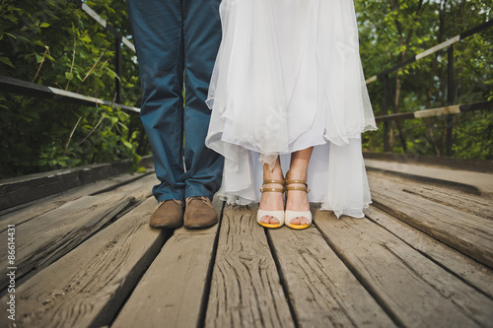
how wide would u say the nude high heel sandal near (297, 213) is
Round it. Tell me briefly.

Just about 8 cm.

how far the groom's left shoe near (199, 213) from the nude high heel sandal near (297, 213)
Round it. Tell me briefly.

Roughly 32 cm.

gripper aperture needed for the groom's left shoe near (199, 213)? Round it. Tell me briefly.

roughly 11 cm

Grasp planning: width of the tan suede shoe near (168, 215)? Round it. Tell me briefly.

Around 9 cm, I'd say.

